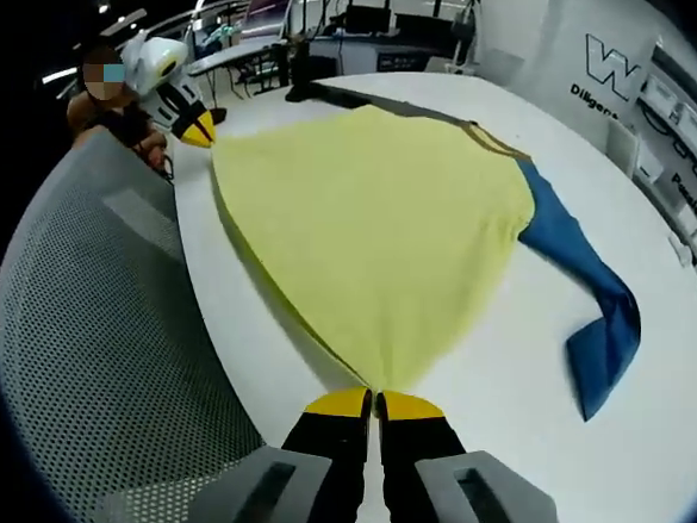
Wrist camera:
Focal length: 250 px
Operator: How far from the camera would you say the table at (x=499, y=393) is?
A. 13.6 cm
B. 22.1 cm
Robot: A. 13.6 cm
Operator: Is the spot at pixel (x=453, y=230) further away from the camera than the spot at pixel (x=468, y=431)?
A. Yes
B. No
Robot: A. Yes
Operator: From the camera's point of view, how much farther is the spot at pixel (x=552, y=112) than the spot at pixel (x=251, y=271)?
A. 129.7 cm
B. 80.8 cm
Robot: A. 129.7 cm
